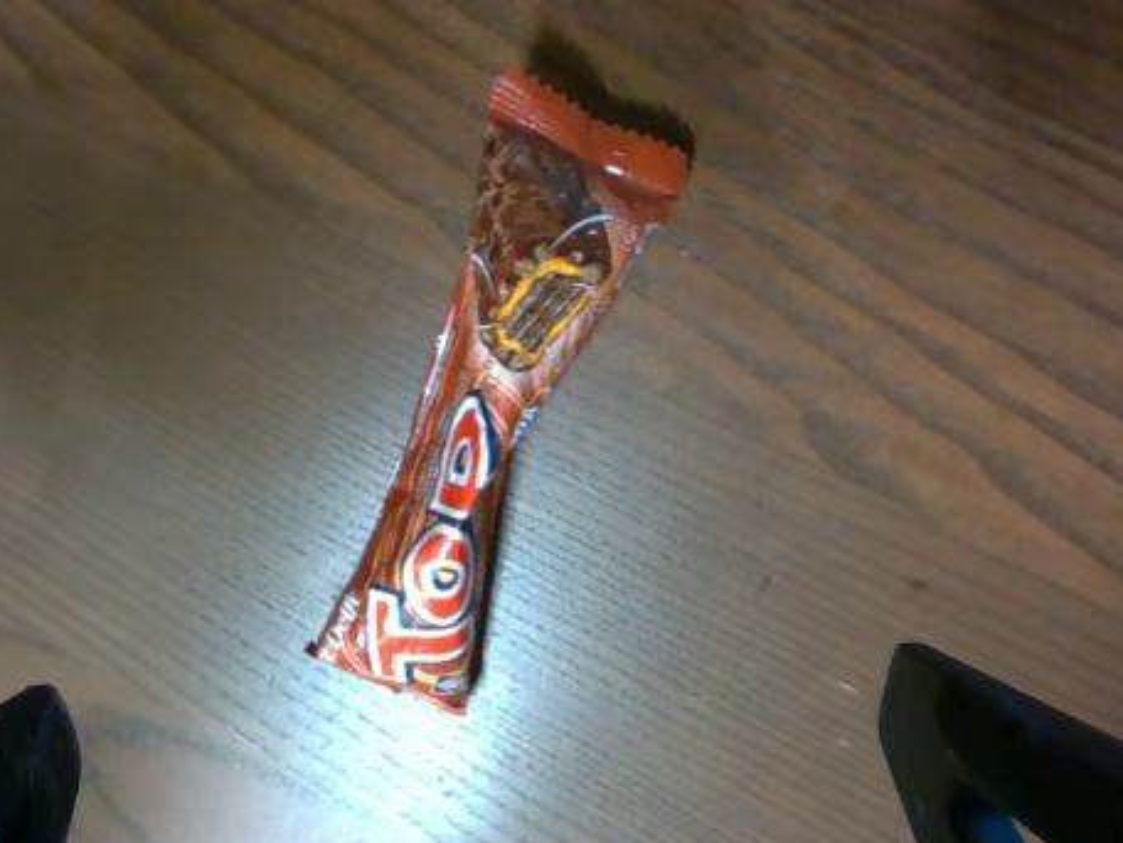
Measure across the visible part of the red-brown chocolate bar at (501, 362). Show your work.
Real size ≈ 16.3 cm
Endpoints: (380, 681), (595, 117)
Size in pixels = √((595 - 380)² + (681 - 117)²) = 604 px
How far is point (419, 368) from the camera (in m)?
0.23
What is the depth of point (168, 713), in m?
0.29
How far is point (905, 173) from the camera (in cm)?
19.0
